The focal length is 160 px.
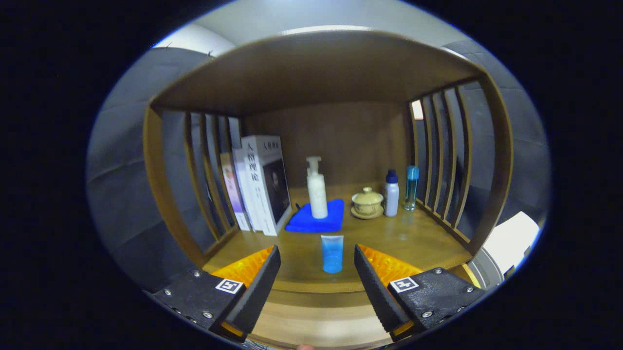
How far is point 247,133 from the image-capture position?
1.581ft

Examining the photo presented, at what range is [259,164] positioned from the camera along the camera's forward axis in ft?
1.046

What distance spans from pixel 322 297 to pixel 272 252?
148mm

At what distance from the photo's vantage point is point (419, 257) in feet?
0.714

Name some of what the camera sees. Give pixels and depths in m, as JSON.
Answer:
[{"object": "folded blue cloth", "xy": [316, 221], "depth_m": 0.386}, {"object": "countertop", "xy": [413, 238], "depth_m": 0.278}, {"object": "wooden cabinet", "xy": [316, 82], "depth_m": 0.260}, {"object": "lidded tea bowl", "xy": [367, 201], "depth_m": 0.381}, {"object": "pump bottle", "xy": [317, 188], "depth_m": 0.396}]

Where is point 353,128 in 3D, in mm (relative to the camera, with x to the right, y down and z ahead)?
(113, -184, 451)

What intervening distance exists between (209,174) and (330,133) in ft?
1.178

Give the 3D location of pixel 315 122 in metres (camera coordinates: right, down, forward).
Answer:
(0.000, -0.208, 0.457)

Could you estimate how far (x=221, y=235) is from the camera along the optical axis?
326 mm

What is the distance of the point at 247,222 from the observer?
385 mm

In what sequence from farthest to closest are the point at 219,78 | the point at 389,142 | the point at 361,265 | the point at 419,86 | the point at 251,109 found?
the point at 389,142 → the point at 251,109 → the point at 419,86 → the point at 219,78 → the point at 361,265

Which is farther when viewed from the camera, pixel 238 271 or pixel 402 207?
pixel 402 207

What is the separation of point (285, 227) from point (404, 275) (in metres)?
0.348

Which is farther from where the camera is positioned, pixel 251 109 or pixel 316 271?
pixel 251 109

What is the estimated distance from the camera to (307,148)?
482mm

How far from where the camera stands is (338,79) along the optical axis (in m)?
0.245

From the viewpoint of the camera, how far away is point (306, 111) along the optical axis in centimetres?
44.9

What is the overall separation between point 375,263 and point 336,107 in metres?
0.472
